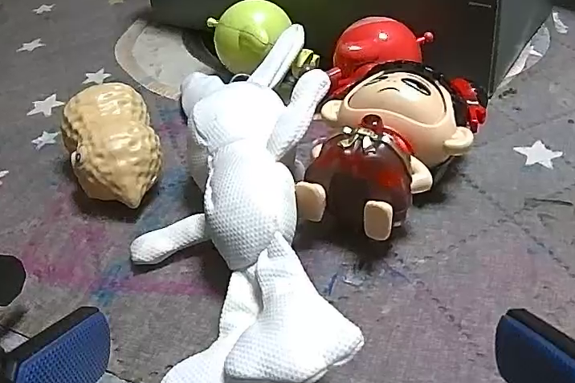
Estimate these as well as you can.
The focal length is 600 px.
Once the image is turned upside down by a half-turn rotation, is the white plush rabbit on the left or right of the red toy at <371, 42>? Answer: right
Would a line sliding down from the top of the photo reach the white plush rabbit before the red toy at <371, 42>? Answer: no
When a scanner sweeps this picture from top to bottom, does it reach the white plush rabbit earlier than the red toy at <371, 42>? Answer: no
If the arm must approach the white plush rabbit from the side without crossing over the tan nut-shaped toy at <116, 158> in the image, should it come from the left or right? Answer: right
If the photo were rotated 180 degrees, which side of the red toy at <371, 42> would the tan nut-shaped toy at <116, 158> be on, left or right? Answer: right
